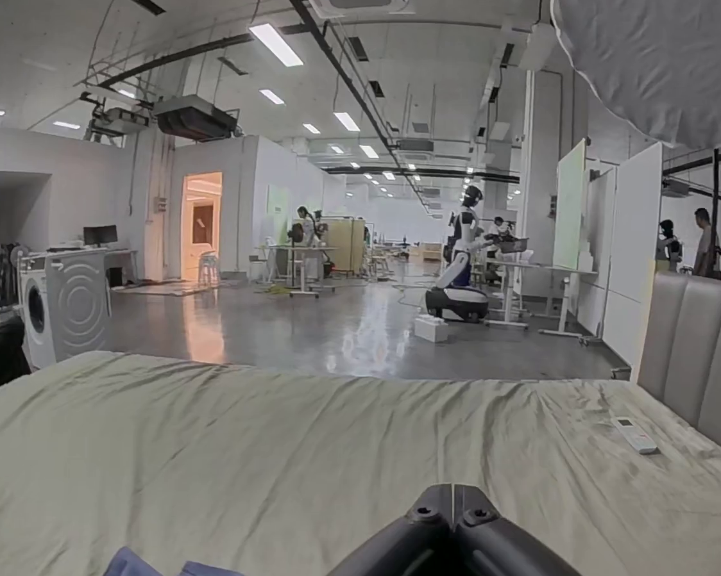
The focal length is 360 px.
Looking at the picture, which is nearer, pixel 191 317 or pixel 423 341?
pixel 423 341

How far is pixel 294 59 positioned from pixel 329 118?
3.202 metres

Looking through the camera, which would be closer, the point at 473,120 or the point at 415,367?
the point at 415,367

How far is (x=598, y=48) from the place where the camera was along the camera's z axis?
793 millimetres

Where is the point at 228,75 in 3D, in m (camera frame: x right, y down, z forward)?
(-2.896, -4.283, 6.526)

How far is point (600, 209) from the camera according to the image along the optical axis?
10.325 feet

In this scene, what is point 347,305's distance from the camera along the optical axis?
5.053 meters

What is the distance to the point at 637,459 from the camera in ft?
1.566

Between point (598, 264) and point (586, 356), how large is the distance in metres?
1.061

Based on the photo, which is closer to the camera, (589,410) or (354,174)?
(589,410)

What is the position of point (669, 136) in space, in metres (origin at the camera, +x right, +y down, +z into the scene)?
(0.906, -0.524, 0.788)

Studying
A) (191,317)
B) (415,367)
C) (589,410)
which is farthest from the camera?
(191,317)

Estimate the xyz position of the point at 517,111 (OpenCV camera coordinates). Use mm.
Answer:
(2856, -3594, 6247)

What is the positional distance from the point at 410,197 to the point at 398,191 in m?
0.300

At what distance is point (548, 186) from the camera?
522.0 cm

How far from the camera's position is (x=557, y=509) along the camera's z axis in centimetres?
40.3

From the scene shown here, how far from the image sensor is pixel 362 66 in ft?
22.282

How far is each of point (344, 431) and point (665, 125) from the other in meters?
1.248

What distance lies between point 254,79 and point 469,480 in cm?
823.4

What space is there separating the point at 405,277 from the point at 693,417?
6598 millimetres

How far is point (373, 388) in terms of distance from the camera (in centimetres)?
90.4

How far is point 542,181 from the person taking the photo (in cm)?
524.2

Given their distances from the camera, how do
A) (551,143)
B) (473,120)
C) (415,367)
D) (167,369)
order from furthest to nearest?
(473,120) > (551,143) > (415,367) > (167,369)
